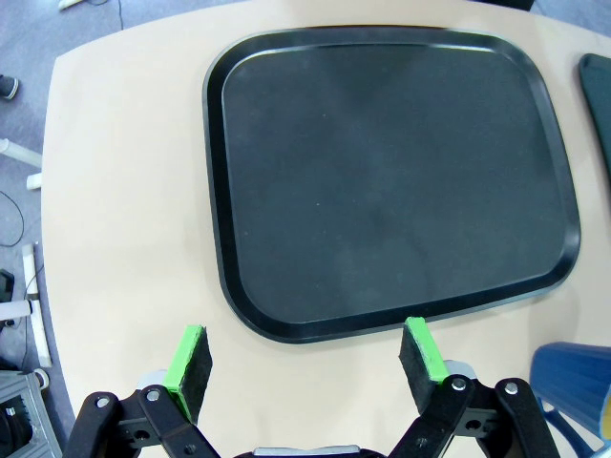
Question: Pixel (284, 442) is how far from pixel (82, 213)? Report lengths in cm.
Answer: 26.6 cm

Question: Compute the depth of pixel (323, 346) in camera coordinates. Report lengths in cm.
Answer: 26.6 cm

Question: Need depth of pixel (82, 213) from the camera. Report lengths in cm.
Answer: 26.5 cm

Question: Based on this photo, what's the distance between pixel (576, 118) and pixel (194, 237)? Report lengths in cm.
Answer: 42.7 cm

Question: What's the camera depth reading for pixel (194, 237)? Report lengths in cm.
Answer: 26.8 cm

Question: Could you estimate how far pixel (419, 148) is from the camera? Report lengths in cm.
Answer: 27.9 cm

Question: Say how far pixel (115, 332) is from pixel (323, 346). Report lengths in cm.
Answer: 17.8 cm

